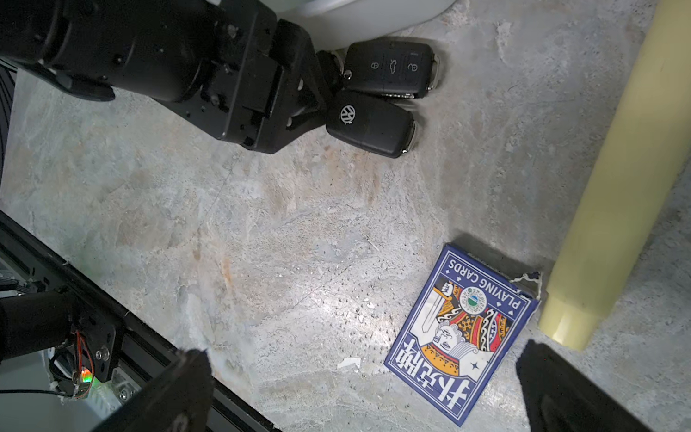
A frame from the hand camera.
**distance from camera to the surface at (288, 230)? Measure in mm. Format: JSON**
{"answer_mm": 270}

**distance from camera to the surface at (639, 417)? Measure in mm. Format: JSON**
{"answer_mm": 157}

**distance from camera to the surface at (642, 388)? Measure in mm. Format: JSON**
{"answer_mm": 158}

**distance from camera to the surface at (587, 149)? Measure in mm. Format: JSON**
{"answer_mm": 180}

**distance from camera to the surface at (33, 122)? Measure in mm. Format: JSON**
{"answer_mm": 486}

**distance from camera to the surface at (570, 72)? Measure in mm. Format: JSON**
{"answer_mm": 188}

